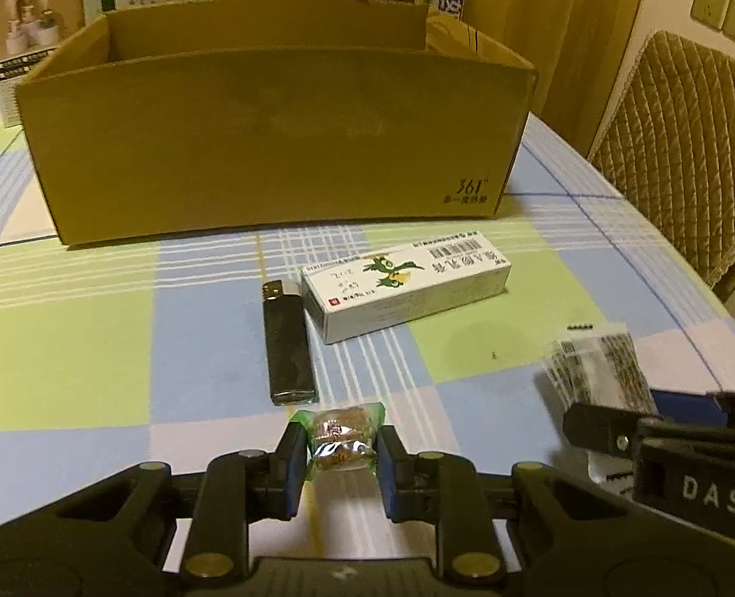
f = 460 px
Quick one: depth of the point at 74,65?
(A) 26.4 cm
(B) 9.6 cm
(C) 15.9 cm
A
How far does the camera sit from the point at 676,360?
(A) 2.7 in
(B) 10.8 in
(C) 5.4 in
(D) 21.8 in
B
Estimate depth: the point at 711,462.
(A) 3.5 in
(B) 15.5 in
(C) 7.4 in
A
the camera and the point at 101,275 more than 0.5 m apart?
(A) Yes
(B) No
B
